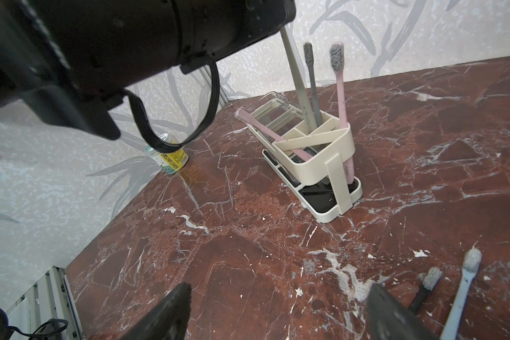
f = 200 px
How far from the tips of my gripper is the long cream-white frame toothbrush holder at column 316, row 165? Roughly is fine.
15 centimetres
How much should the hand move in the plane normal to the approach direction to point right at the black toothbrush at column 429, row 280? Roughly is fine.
right 15 centimetres, then down 8 centimetres
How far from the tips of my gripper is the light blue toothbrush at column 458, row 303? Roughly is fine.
19 centimetres
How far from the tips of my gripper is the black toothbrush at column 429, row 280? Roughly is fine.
18 centimetres
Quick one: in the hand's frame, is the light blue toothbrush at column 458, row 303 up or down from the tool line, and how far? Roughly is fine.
down 9 centimetres
